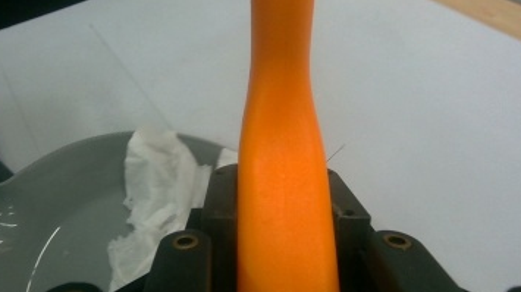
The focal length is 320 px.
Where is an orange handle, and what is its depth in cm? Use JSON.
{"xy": [288, 276], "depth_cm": 6.9}
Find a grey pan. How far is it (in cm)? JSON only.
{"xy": [37, 223], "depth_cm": 20.4}
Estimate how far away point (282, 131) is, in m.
0.086
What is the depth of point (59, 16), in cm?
33.8
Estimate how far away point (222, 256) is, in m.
0.079
